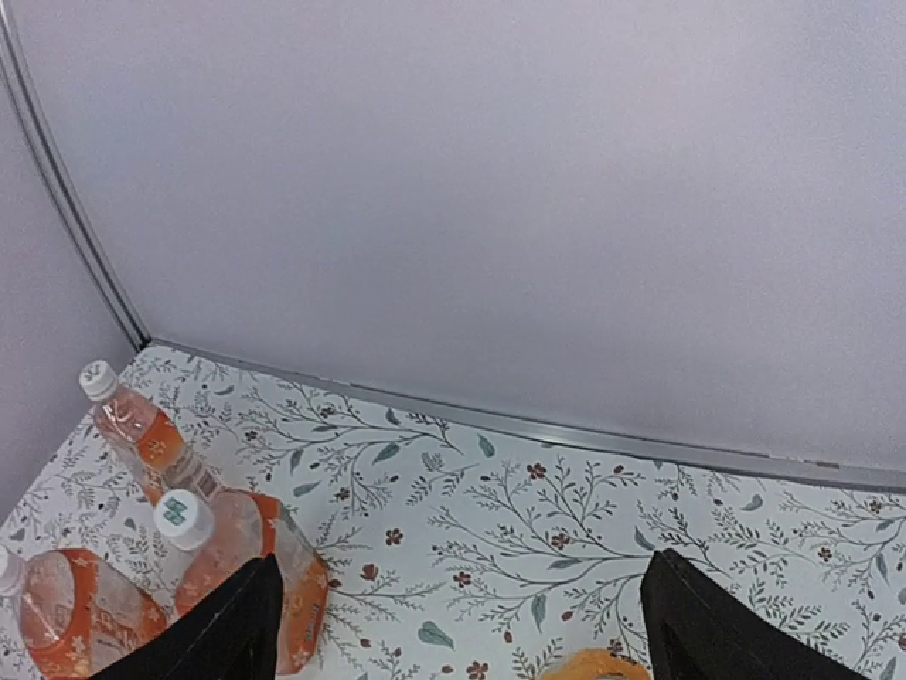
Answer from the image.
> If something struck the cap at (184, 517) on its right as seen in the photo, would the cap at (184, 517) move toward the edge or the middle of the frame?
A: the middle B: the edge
B
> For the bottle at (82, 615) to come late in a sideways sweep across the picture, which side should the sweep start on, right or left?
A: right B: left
A
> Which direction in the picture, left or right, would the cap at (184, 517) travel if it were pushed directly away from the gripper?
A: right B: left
B
